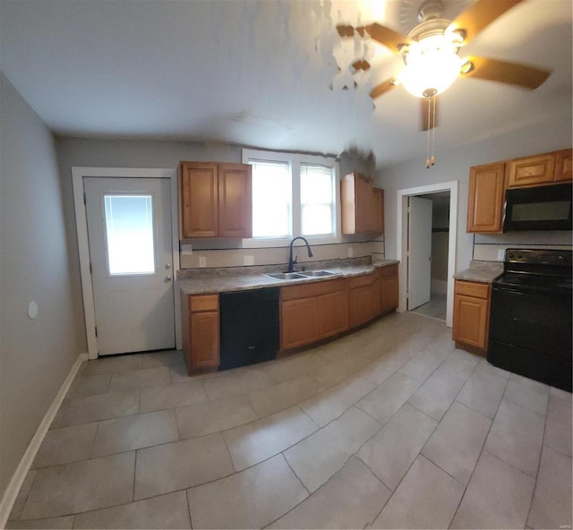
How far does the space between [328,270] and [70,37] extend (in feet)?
9.13

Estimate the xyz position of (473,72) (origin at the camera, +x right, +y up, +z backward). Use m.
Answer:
(1.00, 1.03, -1.27)

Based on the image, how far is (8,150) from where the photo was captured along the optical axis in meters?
1.43

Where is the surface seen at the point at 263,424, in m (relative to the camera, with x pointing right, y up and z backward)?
(-0.15, -1.05, -1.56)

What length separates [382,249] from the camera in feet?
12.7

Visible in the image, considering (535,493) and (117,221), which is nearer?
(535,493)

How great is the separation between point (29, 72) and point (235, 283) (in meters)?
1.91

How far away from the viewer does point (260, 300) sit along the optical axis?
2271 mm

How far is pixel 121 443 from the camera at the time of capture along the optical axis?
143 centimetres

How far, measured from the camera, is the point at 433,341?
2.70 meters

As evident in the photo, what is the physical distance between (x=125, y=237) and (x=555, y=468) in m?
3.56

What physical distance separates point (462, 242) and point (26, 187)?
13.4 ft

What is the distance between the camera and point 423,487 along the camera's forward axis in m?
1.15

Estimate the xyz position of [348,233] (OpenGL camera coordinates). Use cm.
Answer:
(88, 45, -337)

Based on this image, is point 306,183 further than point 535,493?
Yes

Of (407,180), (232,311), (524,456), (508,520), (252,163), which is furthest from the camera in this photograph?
(407,180)

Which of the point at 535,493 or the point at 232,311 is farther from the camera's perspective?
the point at 232,311

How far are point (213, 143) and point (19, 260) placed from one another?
6.30ft

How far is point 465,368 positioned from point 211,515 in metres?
2.26

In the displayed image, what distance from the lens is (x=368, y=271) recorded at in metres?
3.00

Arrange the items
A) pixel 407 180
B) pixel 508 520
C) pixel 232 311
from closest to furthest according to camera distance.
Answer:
1. pixel 508 520
2. pixel 232 311
3. pixel 407 180

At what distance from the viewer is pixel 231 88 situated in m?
1.62

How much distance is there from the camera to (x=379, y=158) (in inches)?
127
